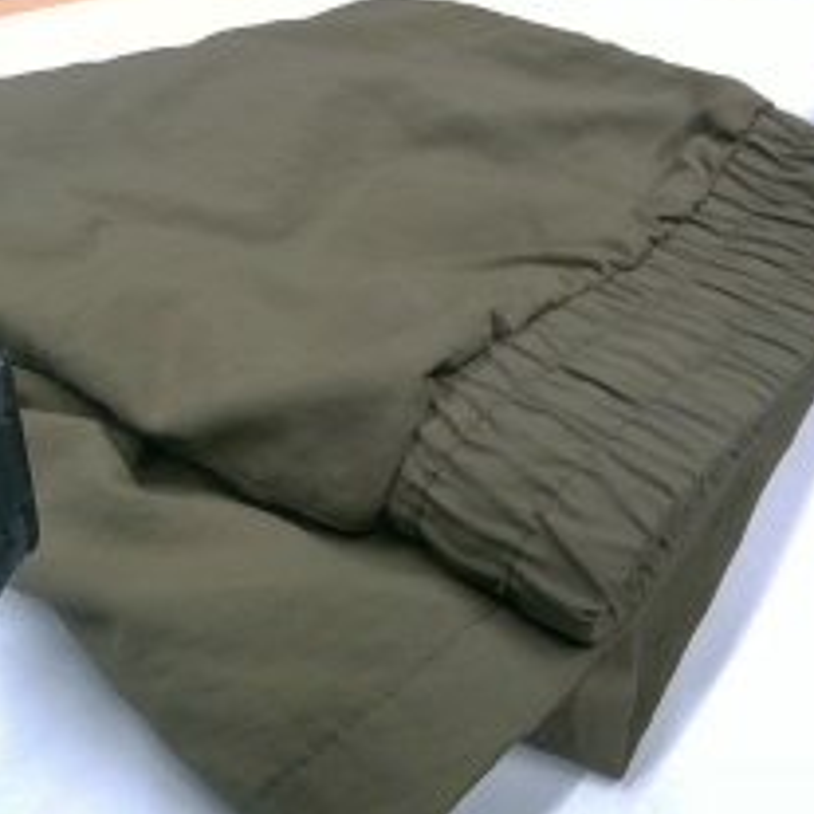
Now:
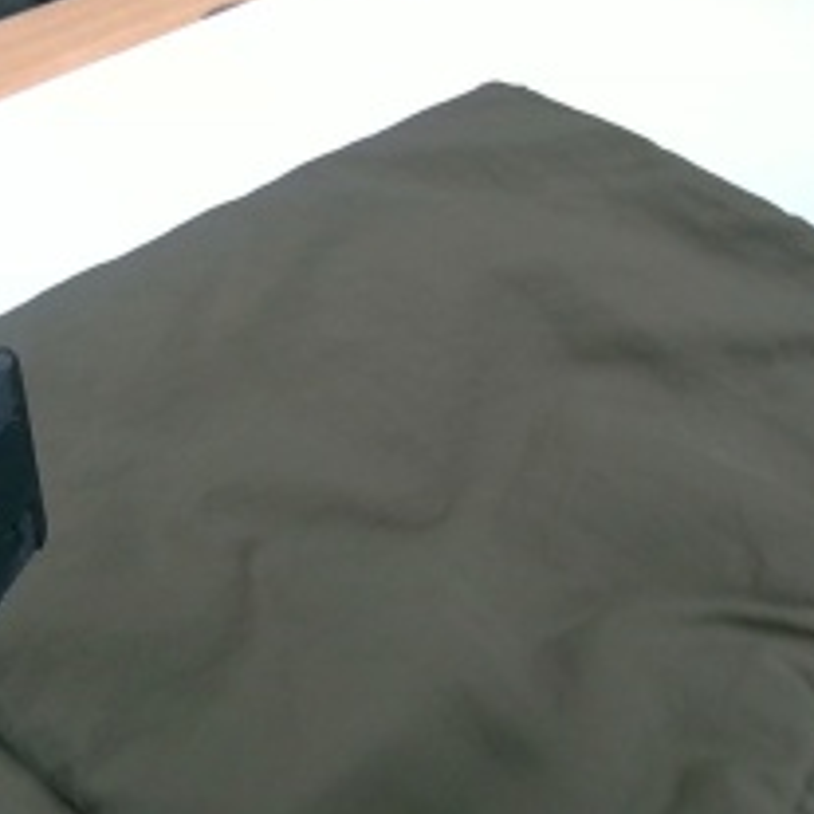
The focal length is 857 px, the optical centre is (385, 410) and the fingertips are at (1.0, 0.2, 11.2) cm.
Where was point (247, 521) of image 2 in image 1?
[103, 209]
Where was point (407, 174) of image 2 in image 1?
[290, 42]
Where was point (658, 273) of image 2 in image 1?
[490, 84]
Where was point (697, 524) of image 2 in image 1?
[494, 218]
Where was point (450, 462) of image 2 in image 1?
[293, 199]
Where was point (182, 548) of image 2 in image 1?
[41, 211]
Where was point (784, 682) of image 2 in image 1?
[539, 277]
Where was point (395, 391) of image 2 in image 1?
[251, 153]
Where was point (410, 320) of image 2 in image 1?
[273, 112]
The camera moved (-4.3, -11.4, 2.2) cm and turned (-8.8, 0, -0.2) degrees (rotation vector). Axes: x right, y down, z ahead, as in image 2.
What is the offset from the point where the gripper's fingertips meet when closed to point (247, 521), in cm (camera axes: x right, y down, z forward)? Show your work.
Same point in image 1: (103, 209)
Lens distortion: small
Without the rotation = (103, 209) rotated by (8.8, 0, 0.2) degrees = (90, 63)
Disparity in y = 63 - 521 = -458 px
Pixels from centre = 63 - 410 = -347 px
Depth = (focal length * move down - pixels from centre * move ahead) / disparity = (857 * (-11.4) - (-347) * 2.2) / (-458) = (-9769.8 - (-763.4)) / (-458) = -9006.4 / (-458) = 19.7 cm
Right of the camera = (x - centre x) * depth / focal length = (247 - 385) * 19.7 / 857 = -3.2 cm
Down from the camera = (y - centre y) * depth / focal length = (521 - 410) * 19.7 / 857 = 2.6 cm
From the fingertips = (right, down, depth) - fingertips = (-3.2, 2.6, 19.7) - (1.0, 0.2, 11.2) = (-4.2, 2.4, 8.5) cm
Between the fingers? no
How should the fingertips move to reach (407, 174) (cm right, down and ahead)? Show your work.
Same point in image 1: (290, 42)
Lens distortion: small
Without the rotation = (290, 42) rotated by (8.8, 0, 0.2) degrees = (284, -127)
Disparity in y = -127 - 174 = -301 px
Pixels from centre = -127 - 410 = -537 px
Depth = (focal length * move down - pixels from centre * move ahead) / disparity = (857 * (-11.4) - (-537) * 2.2) / (-301) = (-9769.8 - (-1181.4)) / (-301) = -8588.4 / (-301) = 28.5 cm
Right of the camera = (x - centre x) * depth / focal length = (407 - 385) * 28.5 / 857 = 0.7 cm
Down from the camera = (y - centre y) * depth / focal length = (174 - 410) * 28.5 / 857 = -7.8 cm
From the fingertips = (right, down, depth) - fingertips = (0.7, -7.8, 28.5) - (1.0, 0.2, 11.2) = (-0.3, -8.0, 17.3) cm
Between the fingers? no
